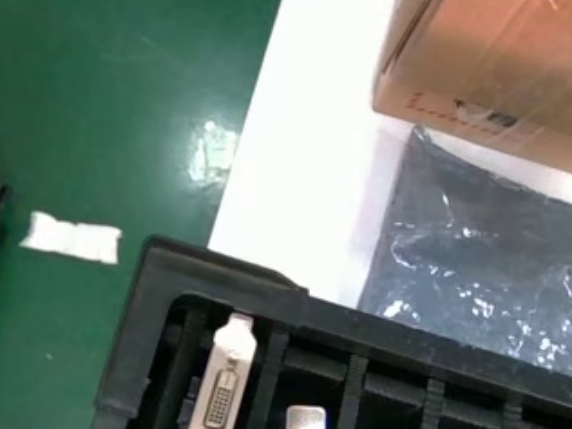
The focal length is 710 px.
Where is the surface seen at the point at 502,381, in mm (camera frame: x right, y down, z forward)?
(100, 77, 326)

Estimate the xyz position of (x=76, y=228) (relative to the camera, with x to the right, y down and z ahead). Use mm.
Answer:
(-344, 24, 1156)

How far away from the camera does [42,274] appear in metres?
1.12

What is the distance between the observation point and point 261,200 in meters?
0.49

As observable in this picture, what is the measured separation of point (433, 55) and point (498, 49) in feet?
0.13

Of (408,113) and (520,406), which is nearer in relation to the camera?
(520,406)

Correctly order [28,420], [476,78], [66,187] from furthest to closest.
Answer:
[66,187] > [28,420] > [476,78]

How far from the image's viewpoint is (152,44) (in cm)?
131.3

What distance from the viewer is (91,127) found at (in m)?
1.23

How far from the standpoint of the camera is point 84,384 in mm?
1072

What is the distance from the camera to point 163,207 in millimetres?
1206

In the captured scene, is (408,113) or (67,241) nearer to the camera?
(408,113)

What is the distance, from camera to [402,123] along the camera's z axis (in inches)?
20.93

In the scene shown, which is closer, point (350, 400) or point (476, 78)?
point (350, 400)

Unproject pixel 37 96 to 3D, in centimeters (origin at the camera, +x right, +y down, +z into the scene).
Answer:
(-43.2, -20.3, 123.1)

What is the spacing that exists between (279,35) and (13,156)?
0.79 metres

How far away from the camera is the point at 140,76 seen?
128.4 centimetres

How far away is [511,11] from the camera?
1.330ft

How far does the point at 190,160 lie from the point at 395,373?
0.95 metres

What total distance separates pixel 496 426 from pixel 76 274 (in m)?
0.91

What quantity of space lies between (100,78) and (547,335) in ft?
3.29

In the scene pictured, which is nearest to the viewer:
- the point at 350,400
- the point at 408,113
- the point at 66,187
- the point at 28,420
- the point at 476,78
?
the point at 350,400

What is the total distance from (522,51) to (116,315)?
842mm
